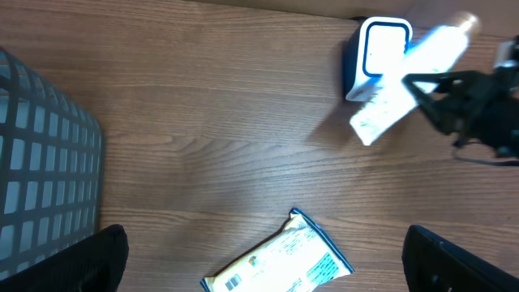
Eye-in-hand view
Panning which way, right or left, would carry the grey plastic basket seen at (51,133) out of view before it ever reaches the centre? right
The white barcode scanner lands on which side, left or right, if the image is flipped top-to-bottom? right
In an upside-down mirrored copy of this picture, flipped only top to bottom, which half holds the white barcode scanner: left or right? right
